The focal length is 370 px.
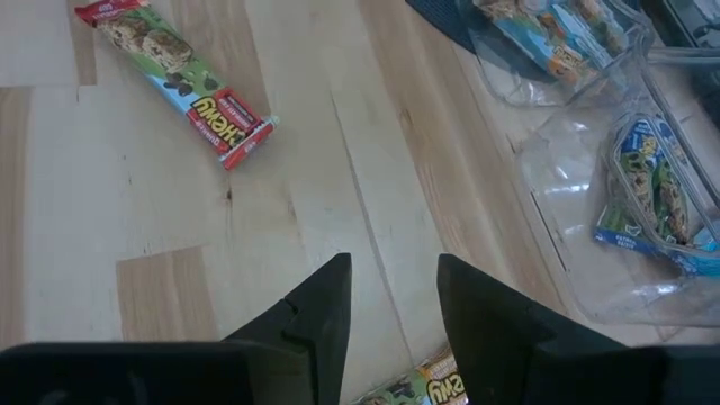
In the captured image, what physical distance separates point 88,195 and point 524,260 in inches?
10.33

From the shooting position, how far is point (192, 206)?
19.3 centimetres

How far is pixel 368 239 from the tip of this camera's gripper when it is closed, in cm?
11.1

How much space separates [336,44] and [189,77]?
112 millimetres

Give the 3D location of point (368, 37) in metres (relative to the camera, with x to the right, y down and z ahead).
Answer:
(0.006, -0.129, 0.280)

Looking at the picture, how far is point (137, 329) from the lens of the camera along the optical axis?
16.6 cm

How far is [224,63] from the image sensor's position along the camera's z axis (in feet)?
0.756

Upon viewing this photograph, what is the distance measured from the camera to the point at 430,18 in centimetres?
31.0

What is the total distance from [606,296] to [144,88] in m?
0.337

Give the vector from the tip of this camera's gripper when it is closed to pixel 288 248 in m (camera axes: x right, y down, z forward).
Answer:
(-0.051, 0.005, 0.093)

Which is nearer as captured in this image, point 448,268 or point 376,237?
point 448,268

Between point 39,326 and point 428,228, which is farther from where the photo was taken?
point 428,228

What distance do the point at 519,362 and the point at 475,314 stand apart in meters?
0.018

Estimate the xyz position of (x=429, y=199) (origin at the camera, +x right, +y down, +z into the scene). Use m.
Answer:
(0.045, -0.004, 0.245)

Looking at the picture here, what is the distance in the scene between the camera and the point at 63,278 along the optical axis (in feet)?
0.536

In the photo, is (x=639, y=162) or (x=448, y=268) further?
(x=639, y=162)

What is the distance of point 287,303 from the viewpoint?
73 mm

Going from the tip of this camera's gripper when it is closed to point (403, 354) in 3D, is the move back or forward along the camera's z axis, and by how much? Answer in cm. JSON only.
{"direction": "forward", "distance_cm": 9.2}

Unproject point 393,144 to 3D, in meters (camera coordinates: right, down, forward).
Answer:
(0.022, -0.042, 0.251)

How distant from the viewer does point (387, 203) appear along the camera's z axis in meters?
0.233

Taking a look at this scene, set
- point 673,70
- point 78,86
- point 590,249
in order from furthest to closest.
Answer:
1. point 673,70
2. point 590,249
3. point 78,86

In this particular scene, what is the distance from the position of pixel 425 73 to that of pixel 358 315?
19.2cm

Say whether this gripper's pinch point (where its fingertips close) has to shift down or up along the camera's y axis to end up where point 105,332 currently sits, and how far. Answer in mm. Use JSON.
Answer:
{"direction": "down", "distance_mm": 38}

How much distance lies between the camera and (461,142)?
0.896 feet

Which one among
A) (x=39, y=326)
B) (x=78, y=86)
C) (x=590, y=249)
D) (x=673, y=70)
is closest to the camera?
(x=39, y=326)

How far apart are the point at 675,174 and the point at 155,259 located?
1.324 ft

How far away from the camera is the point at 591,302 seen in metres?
0.259
